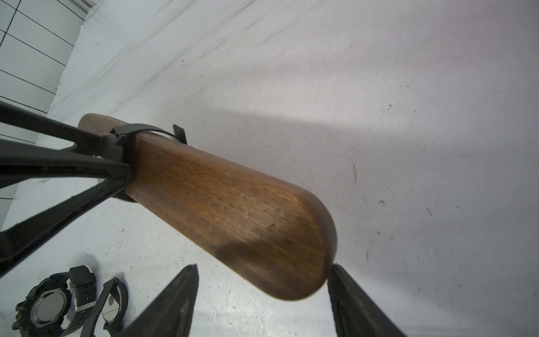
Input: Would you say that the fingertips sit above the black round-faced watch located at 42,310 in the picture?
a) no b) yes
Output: b
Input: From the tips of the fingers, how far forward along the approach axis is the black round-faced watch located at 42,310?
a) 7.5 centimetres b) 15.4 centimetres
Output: a
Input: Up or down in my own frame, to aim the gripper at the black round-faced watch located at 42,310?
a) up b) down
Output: b
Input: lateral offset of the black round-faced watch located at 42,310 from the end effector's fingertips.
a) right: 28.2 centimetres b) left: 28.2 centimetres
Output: b
